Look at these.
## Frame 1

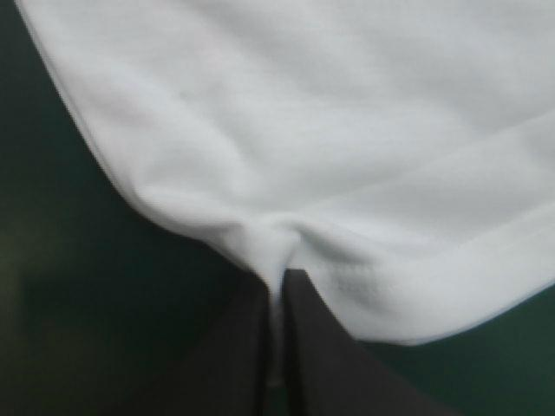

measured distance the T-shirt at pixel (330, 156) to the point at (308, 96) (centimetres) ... 1.6
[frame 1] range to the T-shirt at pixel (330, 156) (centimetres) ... 10.9
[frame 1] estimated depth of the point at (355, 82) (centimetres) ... 11.0
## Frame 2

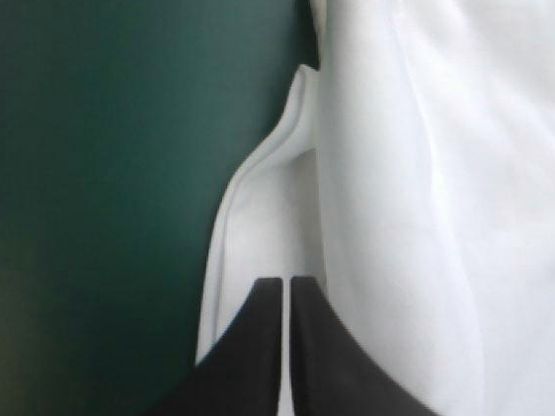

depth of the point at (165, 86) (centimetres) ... 17.0
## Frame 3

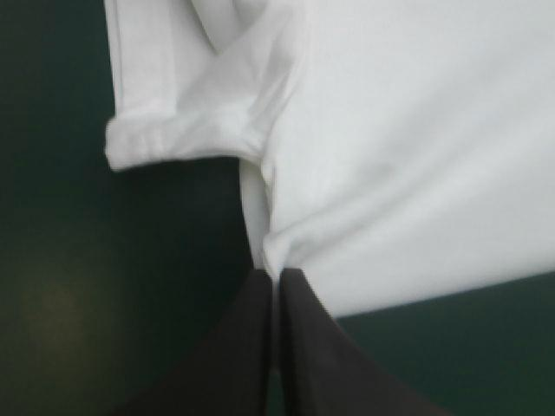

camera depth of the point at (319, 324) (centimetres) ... 8.6
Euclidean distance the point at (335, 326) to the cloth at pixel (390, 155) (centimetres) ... 11.4
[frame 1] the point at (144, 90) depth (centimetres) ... 10.0
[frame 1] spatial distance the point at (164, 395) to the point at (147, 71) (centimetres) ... 7.0
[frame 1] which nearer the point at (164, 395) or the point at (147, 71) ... point at (164, 395)
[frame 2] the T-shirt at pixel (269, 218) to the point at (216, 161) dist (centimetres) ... 2.7
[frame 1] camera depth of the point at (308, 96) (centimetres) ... 10.8
